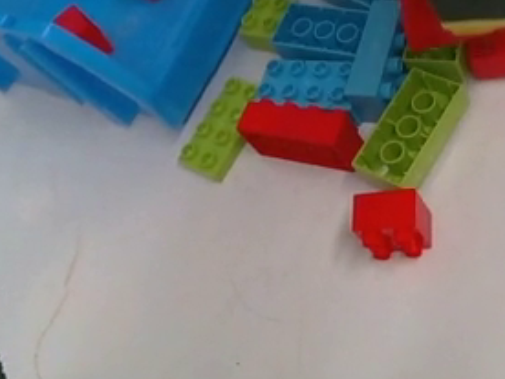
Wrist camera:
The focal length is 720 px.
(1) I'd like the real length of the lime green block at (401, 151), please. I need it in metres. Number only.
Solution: 0.063
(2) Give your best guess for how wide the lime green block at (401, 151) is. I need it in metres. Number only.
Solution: 0.036
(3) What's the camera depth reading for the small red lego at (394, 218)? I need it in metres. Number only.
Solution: 0.337
